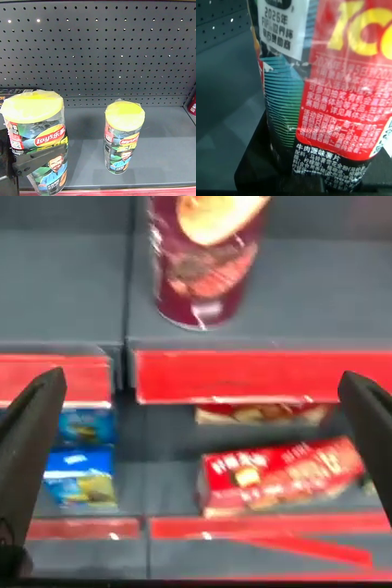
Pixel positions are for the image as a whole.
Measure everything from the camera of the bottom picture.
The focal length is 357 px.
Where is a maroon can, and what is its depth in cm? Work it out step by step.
Pixel: (202, 256)
Edges: (154, 263), (252, 263)
Span in pixels = 252 − 154 = 98 px
Physical span ≈ 6.0 cm
Distance from the camera = focal length × physical span / span in pixels = 357 × 6.0 / 98 = 21.9 cm
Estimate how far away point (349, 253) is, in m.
0.304
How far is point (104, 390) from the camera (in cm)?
24.8
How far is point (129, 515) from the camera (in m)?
0.518
